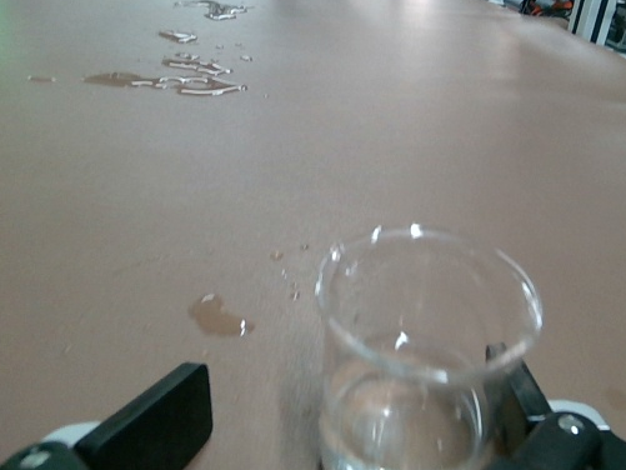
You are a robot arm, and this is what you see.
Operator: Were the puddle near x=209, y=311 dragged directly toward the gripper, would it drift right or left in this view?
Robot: right
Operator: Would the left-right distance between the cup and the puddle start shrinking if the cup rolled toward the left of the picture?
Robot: yes
